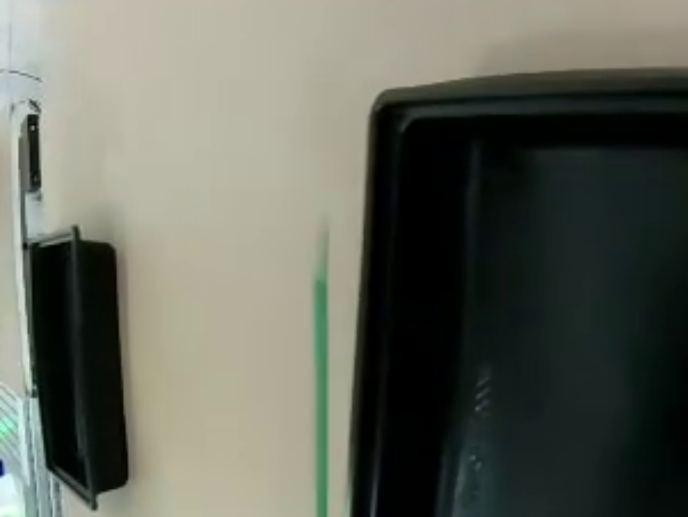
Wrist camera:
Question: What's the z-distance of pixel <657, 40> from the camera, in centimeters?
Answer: 18.8 centimeters

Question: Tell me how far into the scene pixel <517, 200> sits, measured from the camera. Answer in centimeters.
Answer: 22.7 centimeters

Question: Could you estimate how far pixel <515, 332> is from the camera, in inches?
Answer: 8.9 inches

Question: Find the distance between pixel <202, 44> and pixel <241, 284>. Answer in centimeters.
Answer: 13.0 centimeters

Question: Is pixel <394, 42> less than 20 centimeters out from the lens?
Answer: No

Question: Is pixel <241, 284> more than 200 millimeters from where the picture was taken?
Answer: Yes

